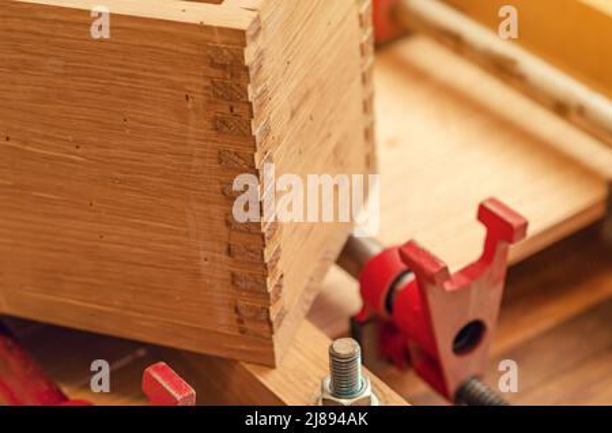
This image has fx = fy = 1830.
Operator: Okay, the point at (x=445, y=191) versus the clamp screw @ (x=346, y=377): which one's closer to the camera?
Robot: The clamp screw @ (x=346, y=377).
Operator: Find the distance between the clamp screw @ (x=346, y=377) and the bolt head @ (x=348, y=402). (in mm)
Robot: 11 mm.
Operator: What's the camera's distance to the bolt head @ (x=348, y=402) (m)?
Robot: 0.692 m.
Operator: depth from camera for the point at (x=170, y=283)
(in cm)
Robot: 71.8 cm.
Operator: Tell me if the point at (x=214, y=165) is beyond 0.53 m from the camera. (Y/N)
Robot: Y.
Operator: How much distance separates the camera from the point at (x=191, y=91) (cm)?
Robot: 66.2 cm.
